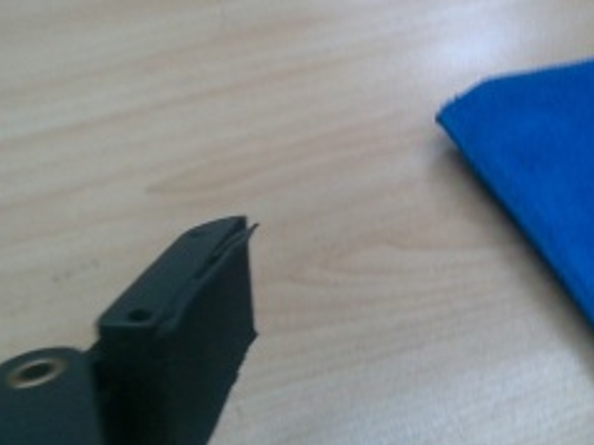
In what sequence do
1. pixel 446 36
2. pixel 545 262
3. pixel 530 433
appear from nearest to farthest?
pixel 530 433
pixel 545 262
pixel 446 36

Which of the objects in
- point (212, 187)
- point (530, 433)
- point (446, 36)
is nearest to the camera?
point (530, 433)

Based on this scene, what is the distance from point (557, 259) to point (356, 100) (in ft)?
0.356

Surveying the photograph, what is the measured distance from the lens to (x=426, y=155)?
8.09 inches

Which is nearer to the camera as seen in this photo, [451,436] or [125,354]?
[125,354]

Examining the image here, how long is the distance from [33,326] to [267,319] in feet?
0.231

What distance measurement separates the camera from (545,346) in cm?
15.5

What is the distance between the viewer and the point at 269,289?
17.6 centimetres

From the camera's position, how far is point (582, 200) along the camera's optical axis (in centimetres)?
17.9

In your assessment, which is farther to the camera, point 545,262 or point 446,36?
point 446,36

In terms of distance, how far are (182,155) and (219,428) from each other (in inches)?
4.19

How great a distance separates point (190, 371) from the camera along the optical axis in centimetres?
7.5

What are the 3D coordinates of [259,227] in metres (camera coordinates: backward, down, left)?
(-0.191, 0.002, 0.012)

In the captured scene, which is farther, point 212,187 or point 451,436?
point 212,187

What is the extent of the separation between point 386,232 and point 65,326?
0.105m

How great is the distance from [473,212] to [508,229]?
0.54 inches

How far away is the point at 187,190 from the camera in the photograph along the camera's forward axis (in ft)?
0.672

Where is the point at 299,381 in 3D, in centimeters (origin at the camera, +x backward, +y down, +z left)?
(-15.7, 4.6, -0.1)

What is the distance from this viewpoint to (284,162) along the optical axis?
20.9 cm

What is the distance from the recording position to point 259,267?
0.596 feet

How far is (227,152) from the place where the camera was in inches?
8.44

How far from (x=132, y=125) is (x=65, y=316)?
0.085m

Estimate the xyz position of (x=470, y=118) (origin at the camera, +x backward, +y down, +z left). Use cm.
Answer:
(-19.5, -3.9, -6.5)
